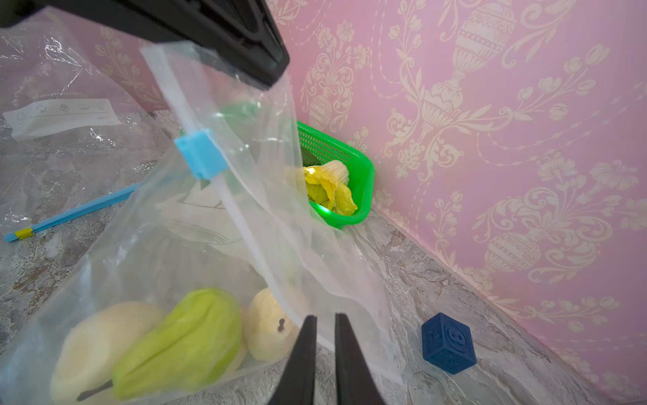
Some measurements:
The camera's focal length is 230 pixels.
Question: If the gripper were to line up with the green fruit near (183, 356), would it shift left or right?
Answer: Left!

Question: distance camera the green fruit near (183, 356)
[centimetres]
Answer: Around 17.2 centimeters.

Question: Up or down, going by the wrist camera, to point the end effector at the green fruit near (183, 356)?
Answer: The answer is down.

